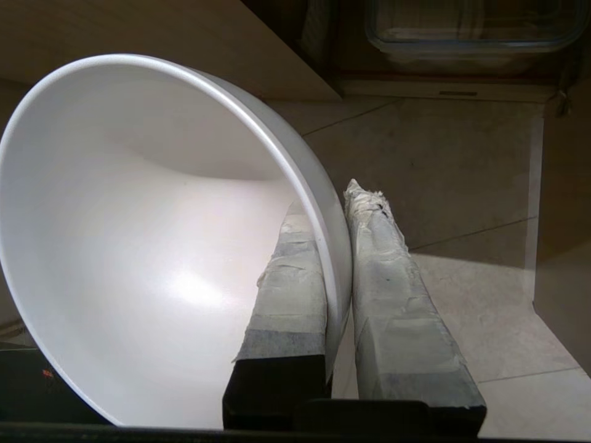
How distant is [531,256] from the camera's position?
0.80m

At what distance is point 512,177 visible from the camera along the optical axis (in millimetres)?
783

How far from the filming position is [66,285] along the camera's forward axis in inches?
6.12

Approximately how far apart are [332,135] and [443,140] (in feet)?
0.80

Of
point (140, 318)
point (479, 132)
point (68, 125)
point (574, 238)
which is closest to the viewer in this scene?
point (68, 125)

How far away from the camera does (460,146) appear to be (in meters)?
0.81

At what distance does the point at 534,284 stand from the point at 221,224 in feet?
2.75

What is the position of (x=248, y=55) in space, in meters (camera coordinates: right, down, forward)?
(-0.061, -0.217, 0.517)

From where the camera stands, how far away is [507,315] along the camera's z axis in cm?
83.9

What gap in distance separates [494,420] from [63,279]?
100.5 centimetres

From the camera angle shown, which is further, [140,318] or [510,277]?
[510,277]

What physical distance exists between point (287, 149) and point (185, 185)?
79mm

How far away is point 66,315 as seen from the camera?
154mm

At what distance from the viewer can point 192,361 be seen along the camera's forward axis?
0.16 meters

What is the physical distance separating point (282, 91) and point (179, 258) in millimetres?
649

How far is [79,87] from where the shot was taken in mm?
126

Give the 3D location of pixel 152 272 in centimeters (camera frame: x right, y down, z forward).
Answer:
(-6.2, 2.2, 17.1)

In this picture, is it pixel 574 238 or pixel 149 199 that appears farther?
pixel 574 238

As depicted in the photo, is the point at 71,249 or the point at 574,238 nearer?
the point at 71,249

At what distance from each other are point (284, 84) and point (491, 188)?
0.47m

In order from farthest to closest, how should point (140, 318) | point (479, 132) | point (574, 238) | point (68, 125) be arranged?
point (479, 132), point (574, 238), point (140, 318), point (68, 125)

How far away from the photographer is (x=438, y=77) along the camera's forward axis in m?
0.70

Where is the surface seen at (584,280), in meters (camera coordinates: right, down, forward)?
(0.404, 0.082, 0.540)
